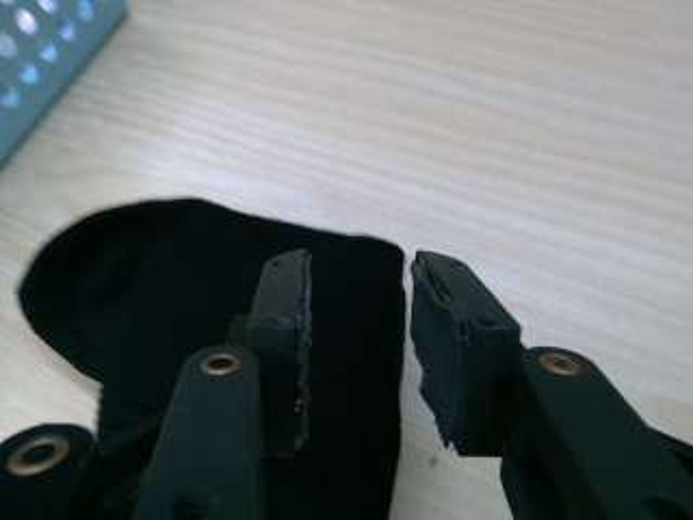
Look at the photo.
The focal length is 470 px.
What's the 3D distance the surface at (x=442, y=137) to the black sock @ (x=163, y=293) (inches)? Digits only.
Answer:
5.4
I need to know: is the black sock @ (x=163, y=293) over 10 inches from the camera? Return a boolean.
Answer:
False
Quick check: how far is the surface at (x=410, y=83) from the surface at (x=92, y=146) (inches)? Digits only.
Answer:
6.1
